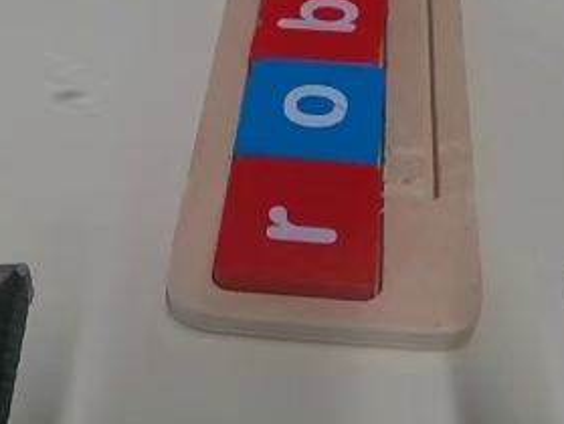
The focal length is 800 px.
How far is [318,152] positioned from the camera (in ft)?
0.570

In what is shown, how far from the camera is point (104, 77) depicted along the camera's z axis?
0.210m

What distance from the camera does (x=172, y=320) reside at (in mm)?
165

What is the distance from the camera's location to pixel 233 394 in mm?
155

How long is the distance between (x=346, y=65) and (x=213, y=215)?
0.165 ft

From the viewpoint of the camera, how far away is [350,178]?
16.9 centimetres

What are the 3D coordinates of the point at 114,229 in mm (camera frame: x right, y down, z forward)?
(-38, 4, 179)

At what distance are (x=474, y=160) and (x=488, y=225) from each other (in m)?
0.015

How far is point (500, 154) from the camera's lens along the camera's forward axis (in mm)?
189

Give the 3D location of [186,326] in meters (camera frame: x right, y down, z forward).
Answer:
(-0.020, 0.024, 0.164)

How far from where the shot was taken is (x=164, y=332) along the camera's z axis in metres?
0.163

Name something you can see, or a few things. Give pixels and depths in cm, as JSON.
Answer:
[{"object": "wooden tray", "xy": [451, 93], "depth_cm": 19.4}]

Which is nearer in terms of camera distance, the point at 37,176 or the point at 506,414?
the point at 506,414

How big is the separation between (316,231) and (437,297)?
2.7cm

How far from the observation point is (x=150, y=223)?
181mm

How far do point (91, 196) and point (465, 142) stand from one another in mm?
87
